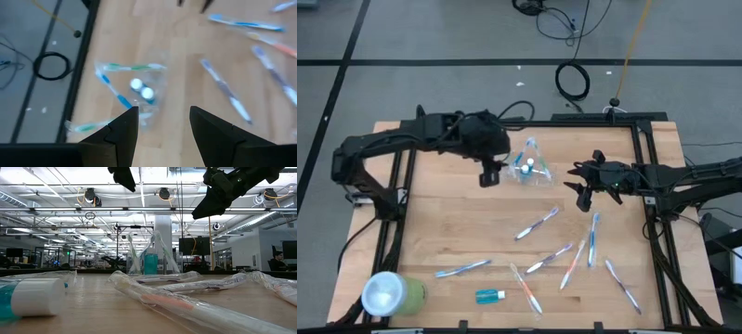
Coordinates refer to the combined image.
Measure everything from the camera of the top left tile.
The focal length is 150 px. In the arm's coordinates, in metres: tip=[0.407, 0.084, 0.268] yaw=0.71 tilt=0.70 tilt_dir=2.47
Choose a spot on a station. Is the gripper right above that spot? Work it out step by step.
Station: at (138, 90)
Where the gripper would land: (172, 129)
Gap right in the image ~ -0.061 m
Gap up in the image ~ 0.073 m
Image right, in the arm's axes = (cos(yaw), sin(yaw)) = (cos(0.71), sin(0.71)) = (0.758, 0.652)
Image up, in the arm's axes = (-sin(yaw), cos(yaw)) = (-0.652, 0.758)
Move = gap right * image right + gap up * image up = -0.061 * (0.758, 0.652) + 0.073 * (-0.652, 0.758) = (-0.094, 0.016) m
New position = tip + move = (0.407, 0.084) + (-0.094, 0.016) = (0.313, 0.100) m
Length of the move = sqrt((-0.094)**2 + 0.016**2) = 0.095 m
Lined up (within 0.02 m)? 0.095 >= 0.02, so no
